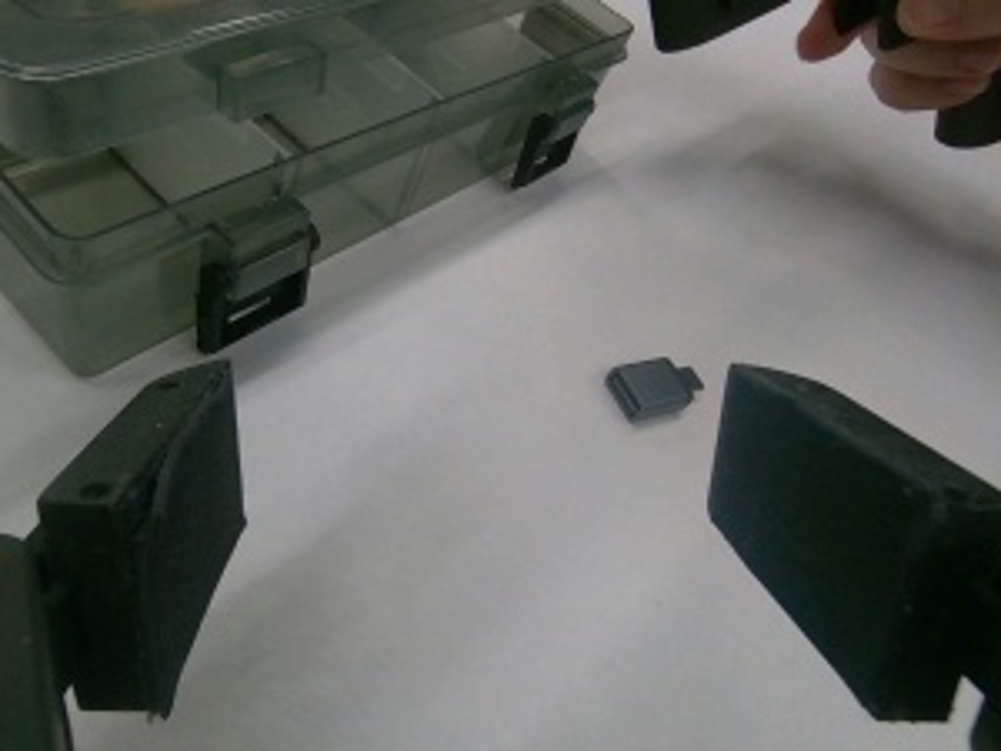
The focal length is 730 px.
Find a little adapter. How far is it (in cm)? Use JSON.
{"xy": [655, 392], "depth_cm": 18.7}
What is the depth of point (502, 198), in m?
0.23
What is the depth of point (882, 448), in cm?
7.4
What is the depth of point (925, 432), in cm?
22.4
